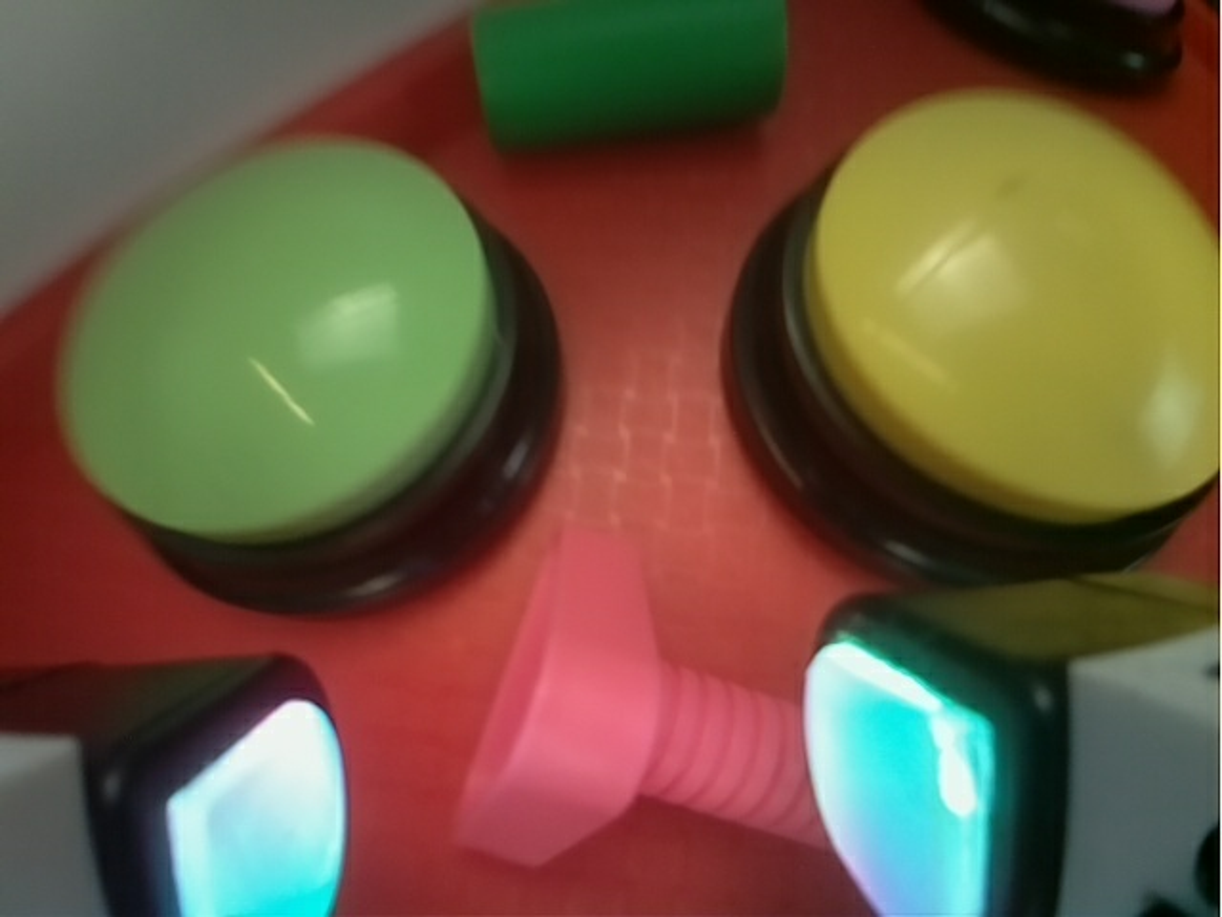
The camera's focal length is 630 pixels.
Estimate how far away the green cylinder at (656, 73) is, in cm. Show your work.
Real size: about 5.9 cm
Edges: (478, 73), (783, 73)
Size in pixels = 783 - 478 = 305 px
Distance from the camera = focal length * real size / size in pixels = 630 * 5.9 / 305 = 12.2 cm
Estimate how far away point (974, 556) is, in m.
0.09
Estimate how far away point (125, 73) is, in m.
0.11
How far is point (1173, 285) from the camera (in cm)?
8.2
